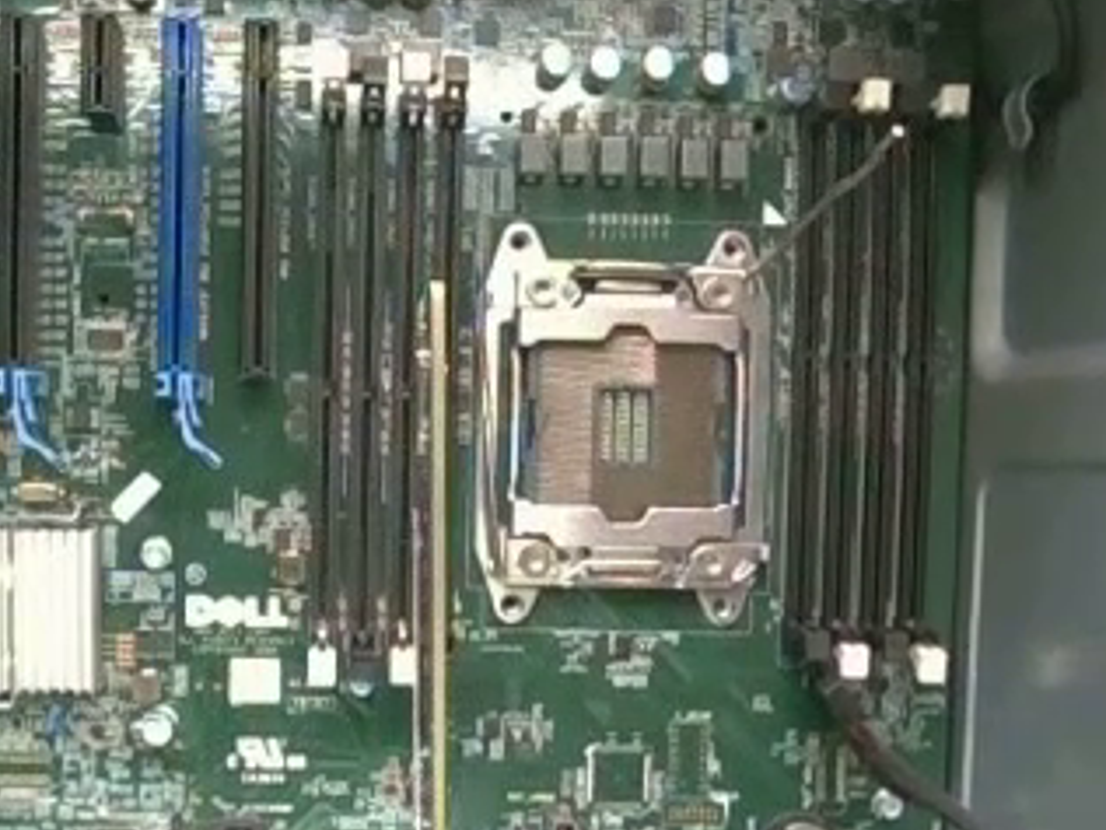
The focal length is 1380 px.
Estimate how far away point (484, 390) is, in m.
0.360
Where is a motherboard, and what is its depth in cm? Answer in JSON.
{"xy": [376, 85], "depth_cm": 34.6}
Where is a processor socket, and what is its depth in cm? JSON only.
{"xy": [617, 443], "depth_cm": 36.1}
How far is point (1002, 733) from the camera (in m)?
0.350
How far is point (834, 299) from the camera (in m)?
0.363
